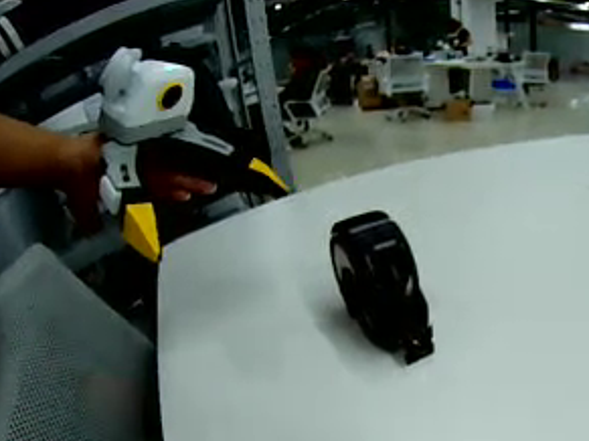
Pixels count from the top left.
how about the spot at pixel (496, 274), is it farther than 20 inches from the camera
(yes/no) No.
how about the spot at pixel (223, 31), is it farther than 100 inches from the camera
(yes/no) No.
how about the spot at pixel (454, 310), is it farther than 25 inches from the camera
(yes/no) No.
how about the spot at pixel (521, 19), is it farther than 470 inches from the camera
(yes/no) No.
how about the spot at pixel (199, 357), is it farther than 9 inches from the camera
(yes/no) Yes.
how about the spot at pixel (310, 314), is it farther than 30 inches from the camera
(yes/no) No.
